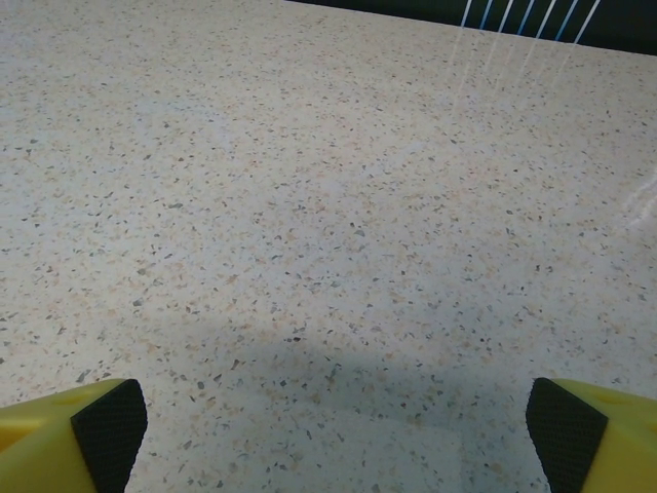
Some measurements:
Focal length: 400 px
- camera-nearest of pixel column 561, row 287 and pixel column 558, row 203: Pixel column 561, row 287
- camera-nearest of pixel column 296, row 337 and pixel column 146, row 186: Pixel column 296, row 337
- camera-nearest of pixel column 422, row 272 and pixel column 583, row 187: Pixel column 422, row 272
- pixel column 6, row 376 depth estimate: 16 cm
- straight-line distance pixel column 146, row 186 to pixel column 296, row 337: 13 cm
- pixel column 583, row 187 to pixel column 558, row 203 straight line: 3 cm
